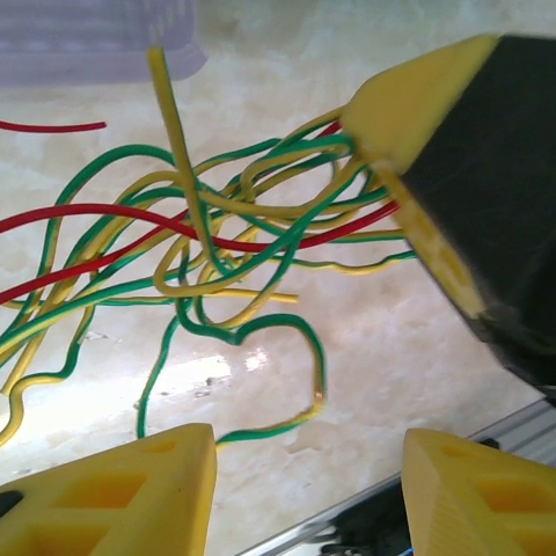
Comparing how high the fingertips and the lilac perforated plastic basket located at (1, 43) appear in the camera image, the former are lower.
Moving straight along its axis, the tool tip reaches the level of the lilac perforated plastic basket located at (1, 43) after 16.6cm.
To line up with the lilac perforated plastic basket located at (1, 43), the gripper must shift left.
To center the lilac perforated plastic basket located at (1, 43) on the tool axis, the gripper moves 14.3cm to the left and 8.0cm up.
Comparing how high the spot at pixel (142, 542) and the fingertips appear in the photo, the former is lower.
